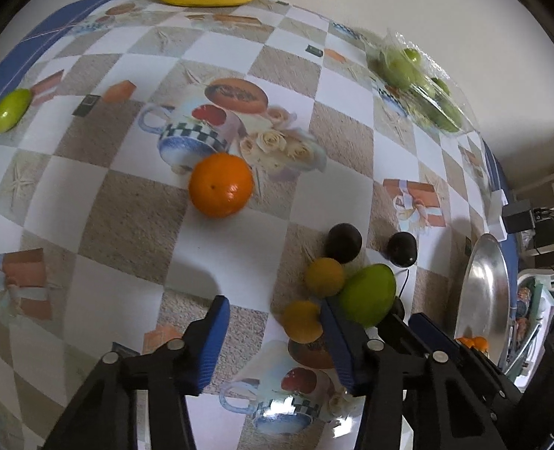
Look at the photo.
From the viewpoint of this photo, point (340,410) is 13 cm away.
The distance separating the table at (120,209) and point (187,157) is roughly 6 cm.
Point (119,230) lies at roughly 12 cm from the camera.
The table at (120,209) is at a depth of 12 cm.
